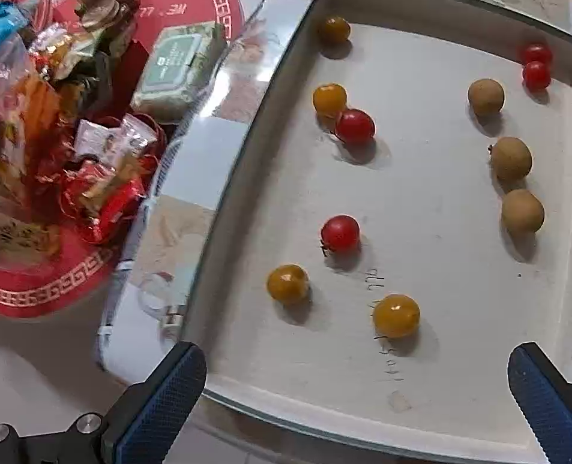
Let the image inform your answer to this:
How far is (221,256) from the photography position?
0.21 meters

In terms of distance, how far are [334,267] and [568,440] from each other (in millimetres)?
153

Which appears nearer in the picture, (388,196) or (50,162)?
(388,196)

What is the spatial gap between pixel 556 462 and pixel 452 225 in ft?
0.50

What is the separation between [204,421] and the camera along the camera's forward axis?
202 mm

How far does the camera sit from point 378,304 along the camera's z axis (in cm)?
18.2

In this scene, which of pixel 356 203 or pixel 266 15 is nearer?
pixel 356 203

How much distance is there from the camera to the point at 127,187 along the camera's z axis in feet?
1.39

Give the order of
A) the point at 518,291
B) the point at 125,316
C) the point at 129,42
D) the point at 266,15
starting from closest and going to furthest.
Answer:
the point at 518,291 → the point at 125,316 → the point at 266,15 → the point at 129,42

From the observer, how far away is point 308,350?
0.20m

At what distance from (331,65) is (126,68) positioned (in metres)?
0.38

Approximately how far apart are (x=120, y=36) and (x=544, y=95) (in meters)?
0.49

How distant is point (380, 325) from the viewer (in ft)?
0.58

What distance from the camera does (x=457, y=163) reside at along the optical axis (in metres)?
0.20

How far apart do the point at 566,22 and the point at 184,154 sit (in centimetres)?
34.5

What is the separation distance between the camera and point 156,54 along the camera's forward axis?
45.5 centimetres

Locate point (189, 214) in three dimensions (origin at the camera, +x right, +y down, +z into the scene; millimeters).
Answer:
(-62, -11, 234)

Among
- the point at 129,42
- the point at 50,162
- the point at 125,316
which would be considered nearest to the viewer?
the point at 125,316

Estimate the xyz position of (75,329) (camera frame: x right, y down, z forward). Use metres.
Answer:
(-0.589, 0.255, 0.874)

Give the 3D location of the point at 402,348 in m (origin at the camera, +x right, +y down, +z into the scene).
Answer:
(0.061, 0.063, 0.185)

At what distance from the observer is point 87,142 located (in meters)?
0.44

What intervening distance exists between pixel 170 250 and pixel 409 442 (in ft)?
0.59

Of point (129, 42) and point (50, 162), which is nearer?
point (50, 162)
